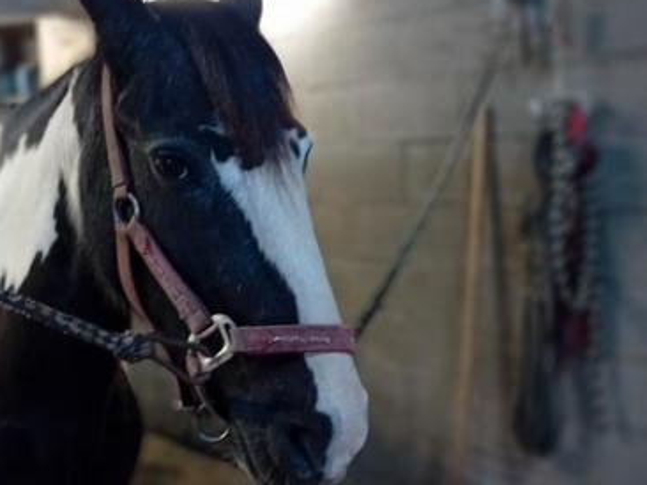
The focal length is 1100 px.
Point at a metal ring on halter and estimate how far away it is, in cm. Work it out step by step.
Pixel: (205, 416)
Edges: (195, 388), (218, 443)
Span in the image = sqrt((218 - 195)**2 + (443 - 388)**2) = 60 px
True span ~ 7.5 cm
Depth = focal length * true span / span in the image = 1100 * 7.5 / 60 = 137.5 cm
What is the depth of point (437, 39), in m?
2.428
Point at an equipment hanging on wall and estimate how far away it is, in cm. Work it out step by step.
Pixel: (559, 285)
Edges: (548, 452), (570, 101)
Span in the image = sqrt((570 - 548)**2 + (452 - 101)**2) = 352 px
True span ~ 71.8 cm
Depth = focal length * true span / span in the image = 1100 * 71.8 / 352 = 224.4 cm
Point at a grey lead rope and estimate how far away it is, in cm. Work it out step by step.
Pixel: (437, 181)
Edges: (359, 337), (508, 36)
Span in the image = sqrt((508 - 359)**2 + (337 - 36)**2) = 336 px
True span ~ 71.6 cm
Depth = focal length * true span / span in the image = 1100 * 71.6 / 336 = 234.4 cm
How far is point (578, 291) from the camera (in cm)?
222.2
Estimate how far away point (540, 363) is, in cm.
232.2
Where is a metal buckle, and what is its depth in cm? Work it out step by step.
Pixel: (223, 351)
Edges: (205, 372), (223, 315)
Span in the image = sqrt((223 - 205)**2 + (372 - 315)**2) = 60 px
True span ~ 6.8 cm
Depth = focal length * true span / span in the image = 1100 * 6.8 / 60 = 124.7 cm
